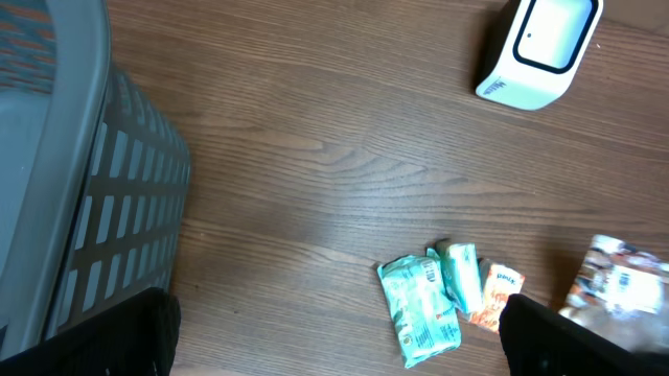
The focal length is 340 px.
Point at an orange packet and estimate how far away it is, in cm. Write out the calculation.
Location: (503, 280)
Edges: (481, 325), (504, 266)
Span in pixels = √((504 - 481)² + (325 - 266)²) = 63 px
Physical span ≈ 7.4 cm
Distance from the camera = focal length × physical span / span in pixels = 340 × 7.4 / 63 = 39.9 cm
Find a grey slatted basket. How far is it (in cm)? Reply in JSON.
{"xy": [112, 130], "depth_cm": 17.1}
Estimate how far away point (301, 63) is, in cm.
40.9
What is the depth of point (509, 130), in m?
0.434
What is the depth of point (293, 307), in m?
0.398
